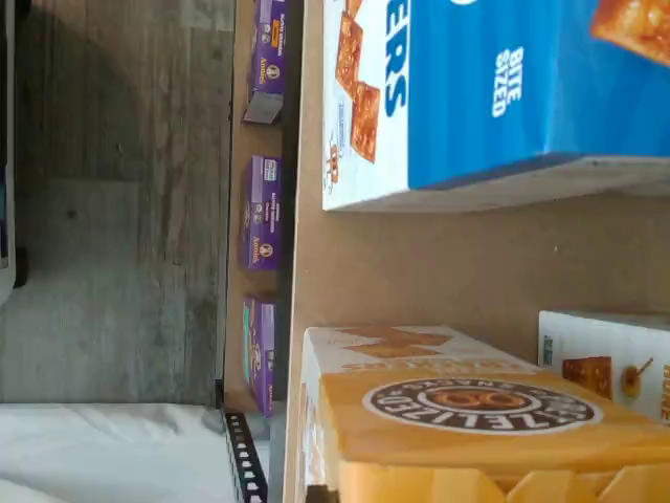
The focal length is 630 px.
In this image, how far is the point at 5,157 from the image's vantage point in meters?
0.70

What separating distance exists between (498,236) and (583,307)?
65 mm

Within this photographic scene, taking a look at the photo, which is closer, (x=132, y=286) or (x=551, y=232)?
(x=551, y=232)

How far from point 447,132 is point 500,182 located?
21mm

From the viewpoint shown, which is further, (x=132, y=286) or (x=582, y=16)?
(x=132, y=286)

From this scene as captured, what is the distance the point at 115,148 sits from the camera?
98.9 centimetres

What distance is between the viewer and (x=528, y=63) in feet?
0.41

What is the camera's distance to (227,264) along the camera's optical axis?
3.232ft

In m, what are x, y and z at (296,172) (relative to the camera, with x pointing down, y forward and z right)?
(-0.047, 0.330, -0.025)

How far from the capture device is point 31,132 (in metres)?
0.96

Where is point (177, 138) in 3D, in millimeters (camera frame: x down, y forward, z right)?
(-198, 1011, -266)

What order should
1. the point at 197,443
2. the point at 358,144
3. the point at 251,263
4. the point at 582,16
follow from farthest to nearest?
the point at 197,443 > the point at 251,263 > the point at 358,144 > the point at 582,16

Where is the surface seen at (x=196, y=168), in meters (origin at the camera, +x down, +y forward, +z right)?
(-0.152, 1.019, -0.238)

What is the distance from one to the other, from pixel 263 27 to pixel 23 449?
0.69m

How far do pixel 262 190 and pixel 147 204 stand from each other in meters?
0.32

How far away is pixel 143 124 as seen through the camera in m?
1.00

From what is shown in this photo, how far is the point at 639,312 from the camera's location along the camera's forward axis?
0.35 metres

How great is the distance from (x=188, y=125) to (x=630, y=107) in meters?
0.97

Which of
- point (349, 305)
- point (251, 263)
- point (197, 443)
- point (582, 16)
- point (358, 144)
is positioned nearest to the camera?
point (582, 16)

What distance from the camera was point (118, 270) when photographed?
3.255 ft

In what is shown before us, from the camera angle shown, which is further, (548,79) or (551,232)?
(551,232)

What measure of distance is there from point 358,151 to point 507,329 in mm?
151

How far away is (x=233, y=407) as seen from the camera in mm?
976
